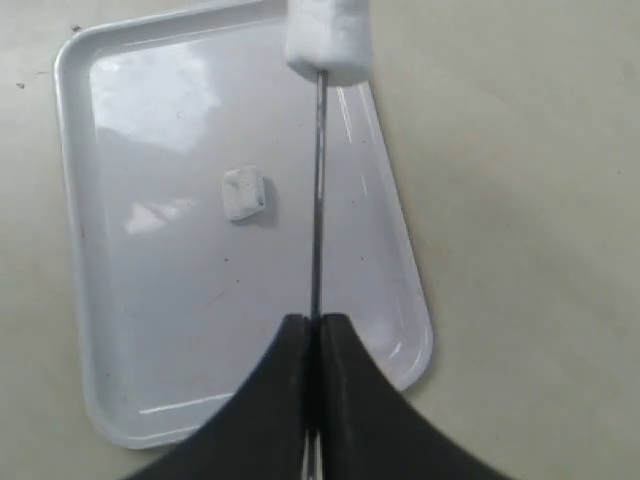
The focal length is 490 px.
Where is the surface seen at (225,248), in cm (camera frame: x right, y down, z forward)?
(-5.4, 1.6, 28.4)

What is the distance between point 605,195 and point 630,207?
1.6 cm

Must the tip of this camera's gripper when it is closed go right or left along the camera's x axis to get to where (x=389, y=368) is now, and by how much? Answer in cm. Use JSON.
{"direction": "right", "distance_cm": 4.0}

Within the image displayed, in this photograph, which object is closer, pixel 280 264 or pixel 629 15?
pixel 280 264

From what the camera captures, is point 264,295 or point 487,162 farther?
point 487,162

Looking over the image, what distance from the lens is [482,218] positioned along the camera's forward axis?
29.4 centimetres

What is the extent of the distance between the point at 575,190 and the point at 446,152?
0.260ft

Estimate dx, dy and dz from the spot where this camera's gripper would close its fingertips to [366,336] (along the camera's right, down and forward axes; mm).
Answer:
(27, 33, 156)

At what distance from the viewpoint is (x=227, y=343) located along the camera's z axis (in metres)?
0.275

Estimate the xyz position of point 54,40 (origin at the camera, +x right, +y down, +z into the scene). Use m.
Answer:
(-0.164, -0.112, 0.309)

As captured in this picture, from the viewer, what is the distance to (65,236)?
11.23 inches

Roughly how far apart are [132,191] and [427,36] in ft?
0.682

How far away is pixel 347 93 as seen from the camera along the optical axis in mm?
301

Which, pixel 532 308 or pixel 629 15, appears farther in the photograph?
pixel 629 15

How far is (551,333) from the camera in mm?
280

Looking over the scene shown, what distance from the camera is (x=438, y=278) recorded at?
287mm

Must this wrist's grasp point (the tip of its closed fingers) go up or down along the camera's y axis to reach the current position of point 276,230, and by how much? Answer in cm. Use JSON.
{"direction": "up", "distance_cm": 2.7}

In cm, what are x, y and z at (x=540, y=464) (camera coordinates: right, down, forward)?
(11.9, 13.0, 26.6)

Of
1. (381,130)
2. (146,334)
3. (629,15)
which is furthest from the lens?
(629,15)

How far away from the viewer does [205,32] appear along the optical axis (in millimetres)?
308

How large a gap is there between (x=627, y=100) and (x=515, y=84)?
0.229 ft

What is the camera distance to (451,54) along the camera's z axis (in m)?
0.317

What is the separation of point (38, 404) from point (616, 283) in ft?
1.079

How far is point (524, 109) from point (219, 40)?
19.4 centimetres

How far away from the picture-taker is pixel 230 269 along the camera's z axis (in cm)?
28.2

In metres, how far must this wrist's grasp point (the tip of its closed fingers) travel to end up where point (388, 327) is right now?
0.165

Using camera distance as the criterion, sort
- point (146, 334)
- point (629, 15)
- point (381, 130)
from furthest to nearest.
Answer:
point (629, 15) > point (381, 130) > point (146, 334)
